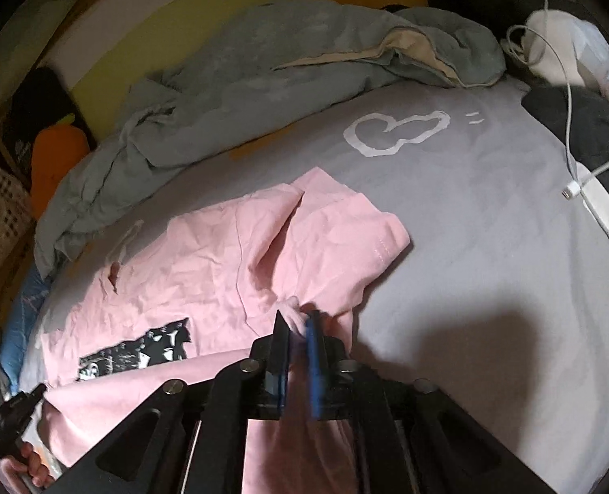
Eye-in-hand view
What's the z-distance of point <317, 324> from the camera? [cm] Roughly 11.3 cm.
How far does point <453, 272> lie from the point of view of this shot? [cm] Roughly 12.9 cm.
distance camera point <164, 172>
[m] Roughly 0.460 m.
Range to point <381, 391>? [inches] Roughly 2.6 in.
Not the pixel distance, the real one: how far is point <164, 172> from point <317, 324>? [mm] Roughly 505 mm.
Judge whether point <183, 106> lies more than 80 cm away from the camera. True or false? False.
